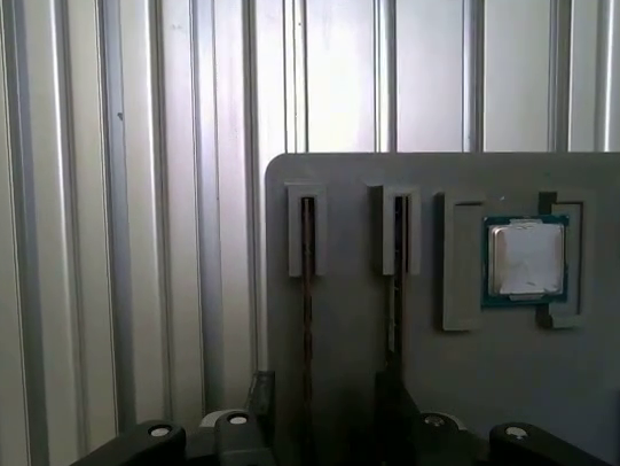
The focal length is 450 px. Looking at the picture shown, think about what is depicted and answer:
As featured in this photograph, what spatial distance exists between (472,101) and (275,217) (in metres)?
0.101

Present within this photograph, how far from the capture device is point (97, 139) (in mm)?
193

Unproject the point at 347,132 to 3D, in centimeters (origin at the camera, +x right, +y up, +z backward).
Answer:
(1.6, 4.4, -20.0)

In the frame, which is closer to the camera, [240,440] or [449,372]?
[240,440]

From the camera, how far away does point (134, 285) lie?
19.7 cm

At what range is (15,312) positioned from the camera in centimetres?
19.3

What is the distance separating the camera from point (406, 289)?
19.3 cm

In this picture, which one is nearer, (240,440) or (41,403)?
(240,440)

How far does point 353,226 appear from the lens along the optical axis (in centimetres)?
19.4

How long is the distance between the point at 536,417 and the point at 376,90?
163 millimetres

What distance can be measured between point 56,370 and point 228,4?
0.178 m

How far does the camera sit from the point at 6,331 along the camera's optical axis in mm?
194

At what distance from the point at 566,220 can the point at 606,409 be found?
9.1cm

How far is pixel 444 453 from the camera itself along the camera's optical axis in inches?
3.62

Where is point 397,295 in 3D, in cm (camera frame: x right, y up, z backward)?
(3.7, -2.7, -19.4)

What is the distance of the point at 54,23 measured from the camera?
190 millimetres

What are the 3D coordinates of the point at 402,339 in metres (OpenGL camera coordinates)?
(0.040, -0.046, -0.195)

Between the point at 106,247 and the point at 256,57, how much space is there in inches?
4.14

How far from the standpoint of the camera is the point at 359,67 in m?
0.199

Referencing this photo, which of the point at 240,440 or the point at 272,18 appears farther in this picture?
the point at 272,18

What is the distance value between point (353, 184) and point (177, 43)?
0.319 ft
